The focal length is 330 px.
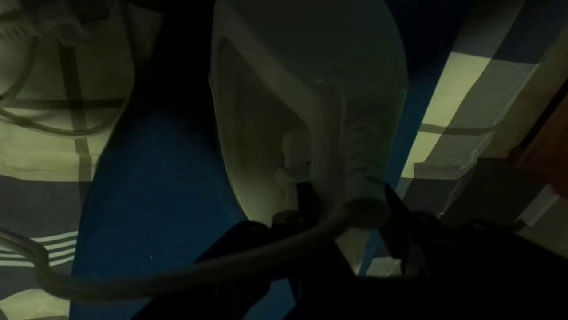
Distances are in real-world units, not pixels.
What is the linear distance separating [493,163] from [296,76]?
1.696 meters

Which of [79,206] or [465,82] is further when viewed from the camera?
[465,82]

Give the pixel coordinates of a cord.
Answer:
(186, 274)

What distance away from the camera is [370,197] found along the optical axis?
4.77 inches

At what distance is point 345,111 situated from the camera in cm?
13.3

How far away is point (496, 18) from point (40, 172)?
1.265ft

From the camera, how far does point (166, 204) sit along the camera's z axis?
0.300 metres

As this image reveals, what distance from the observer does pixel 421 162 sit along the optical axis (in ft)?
1.186

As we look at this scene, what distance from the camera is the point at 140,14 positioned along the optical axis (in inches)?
8.02

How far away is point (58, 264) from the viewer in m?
0.308

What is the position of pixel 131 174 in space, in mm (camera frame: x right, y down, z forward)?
(-129, 10, 272)

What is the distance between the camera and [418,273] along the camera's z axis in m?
0.105

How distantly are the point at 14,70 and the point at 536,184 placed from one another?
7.043ft

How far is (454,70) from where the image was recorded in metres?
0.291

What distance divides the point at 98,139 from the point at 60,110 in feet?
0.107

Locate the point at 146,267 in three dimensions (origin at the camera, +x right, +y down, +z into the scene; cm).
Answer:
(-14.6, 11.0, 34.0)

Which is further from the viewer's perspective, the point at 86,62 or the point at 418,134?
the point at 418,134

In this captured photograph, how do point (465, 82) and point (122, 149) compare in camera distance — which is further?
point (465, 82)
